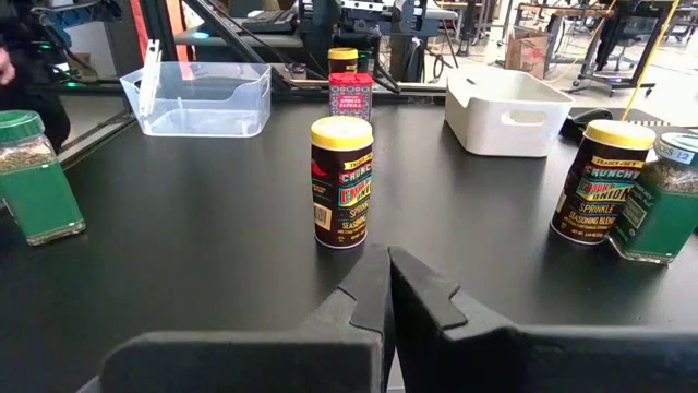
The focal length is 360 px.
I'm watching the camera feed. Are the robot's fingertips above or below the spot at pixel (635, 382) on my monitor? Above.
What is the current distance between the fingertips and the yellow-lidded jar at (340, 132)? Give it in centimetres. 18.2 cm.
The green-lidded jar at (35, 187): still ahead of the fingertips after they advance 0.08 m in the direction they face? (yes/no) Yes.
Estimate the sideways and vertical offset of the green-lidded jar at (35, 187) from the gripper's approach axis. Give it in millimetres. 281 mm to the left, 39 mm down.
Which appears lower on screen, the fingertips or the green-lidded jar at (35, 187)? The fingertips.
